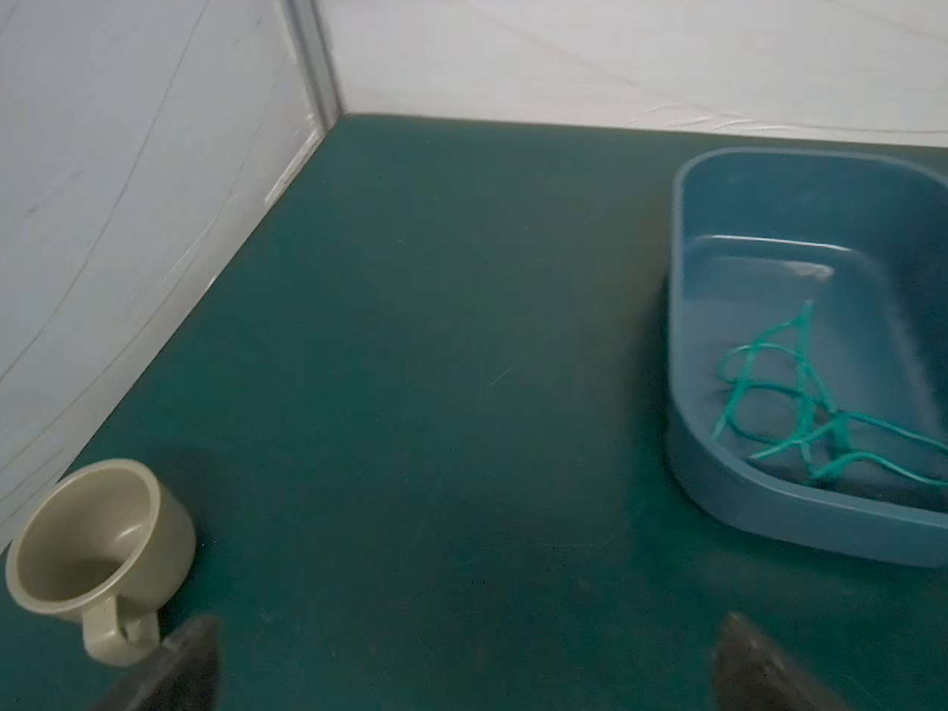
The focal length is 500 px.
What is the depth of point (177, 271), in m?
0.423
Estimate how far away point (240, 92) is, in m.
0.462
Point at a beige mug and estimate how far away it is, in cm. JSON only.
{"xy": [97, 545], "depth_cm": 26.3}
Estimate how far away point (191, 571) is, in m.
0.269
